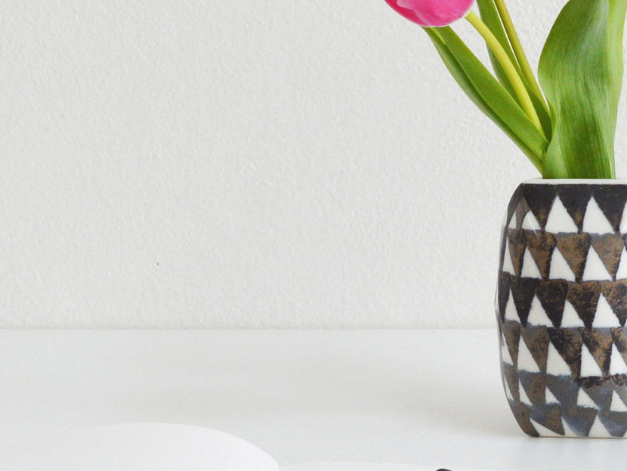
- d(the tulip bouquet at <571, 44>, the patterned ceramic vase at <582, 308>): 10.7 cm
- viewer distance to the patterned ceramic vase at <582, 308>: 62.3 cm
